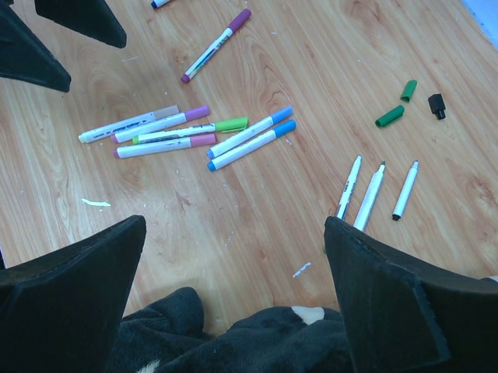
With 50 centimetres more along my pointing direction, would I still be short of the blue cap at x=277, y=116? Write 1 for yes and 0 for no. 0
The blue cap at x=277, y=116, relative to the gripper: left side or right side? right
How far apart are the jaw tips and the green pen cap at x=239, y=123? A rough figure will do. about 25 centimetres
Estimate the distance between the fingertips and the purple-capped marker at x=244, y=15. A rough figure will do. about 37 centimetres
